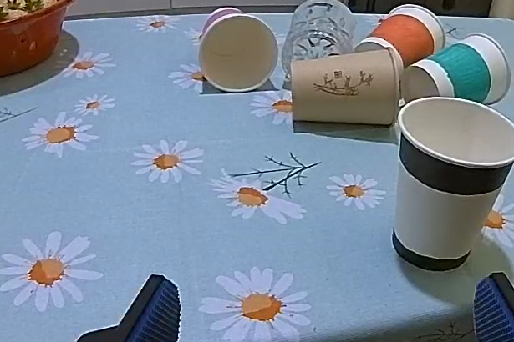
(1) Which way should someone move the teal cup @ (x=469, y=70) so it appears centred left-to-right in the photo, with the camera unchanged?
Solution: Left.
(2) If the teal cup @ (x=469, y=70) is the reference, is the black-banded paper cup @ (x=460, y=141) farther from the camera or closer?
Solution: Closer.
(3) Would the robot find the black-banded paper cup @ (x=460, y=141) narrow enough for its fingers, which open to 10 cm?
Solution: Yes.
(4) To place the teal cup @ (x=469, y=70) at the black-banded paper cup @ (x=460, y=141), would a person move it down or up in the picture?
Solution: Down.
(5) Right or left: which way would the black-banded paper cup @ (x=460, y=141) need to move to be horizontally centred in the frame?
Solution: Left.
